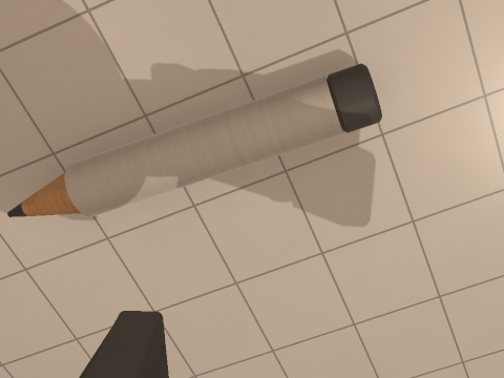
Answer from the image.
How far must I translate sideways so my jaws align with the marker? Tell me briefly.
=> Maybe 0.031 metres to the left.
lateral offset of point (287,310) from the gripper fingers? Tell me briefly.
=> Should be 0.014 metres to the left.
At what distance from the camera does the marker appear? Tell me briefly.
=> It's 0.124 metres away.
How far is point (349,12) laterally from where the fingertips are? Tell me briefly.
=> That's 0.004 metres to the right.
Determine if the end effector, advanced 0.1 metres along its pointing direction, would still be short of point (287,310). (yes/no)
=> no
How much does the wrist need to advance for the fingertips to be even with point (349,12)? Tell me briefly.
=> Still 0.056 metres.
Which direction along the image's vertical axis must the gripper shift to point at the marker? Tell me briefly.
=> It's up.
